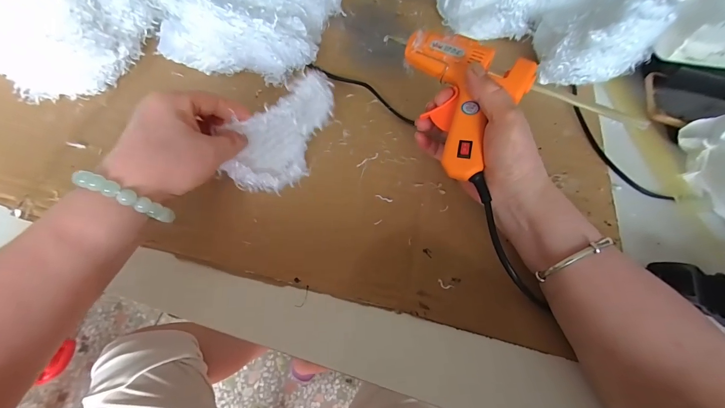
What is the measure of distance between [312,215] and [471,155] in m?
0.149

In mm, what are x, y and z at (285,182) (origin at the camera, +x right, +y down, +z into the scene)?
(-73, -20, 307)

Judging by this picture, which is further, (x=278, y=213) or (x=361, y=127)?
(x=361, y=127)

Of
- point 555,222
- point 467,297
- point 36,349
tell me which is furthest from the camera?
point 467,297

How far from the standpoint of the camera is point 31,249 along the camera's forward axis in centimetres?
17.9

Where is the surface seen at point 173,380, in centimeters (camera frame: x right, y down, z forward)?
(-26.1, 24.4, 44.4)

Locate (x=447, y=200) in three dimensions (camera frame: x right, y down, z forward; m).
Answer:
(0.083, -0.004, 0.313)

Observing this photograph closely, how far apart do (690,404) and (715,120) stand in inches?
12.58

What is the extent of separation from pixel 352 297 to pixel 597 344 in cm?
17.8

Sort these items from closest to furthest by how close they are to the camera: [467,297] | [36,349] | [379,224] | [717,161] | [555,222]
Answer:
[36,349] < [555,222] < [467,297] < [379,224] < [717,161]

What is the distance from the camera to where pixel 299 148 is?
0.318m

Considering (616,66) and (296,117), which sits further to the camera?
(616,66)

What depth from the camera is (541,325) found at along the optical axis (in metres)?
0.255

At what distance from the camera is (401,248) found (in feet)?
0.939

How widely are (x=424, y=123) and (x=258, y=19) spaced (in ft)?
0.714

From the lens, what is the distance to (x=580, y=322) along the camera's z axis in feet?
0.771

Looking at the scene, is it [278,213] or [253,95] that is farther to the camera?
[253,95]

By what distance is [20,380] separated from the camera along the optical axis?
168 millimetres

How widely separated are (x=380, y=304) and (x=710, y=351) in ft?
0.675

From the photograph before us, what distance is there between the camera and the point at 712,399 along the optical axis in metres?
0.184

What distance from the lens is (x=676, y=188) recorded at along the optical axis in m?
0.340

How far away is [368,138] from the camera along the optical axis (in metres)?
0.347

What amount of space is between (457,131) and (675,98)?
38.6 cm
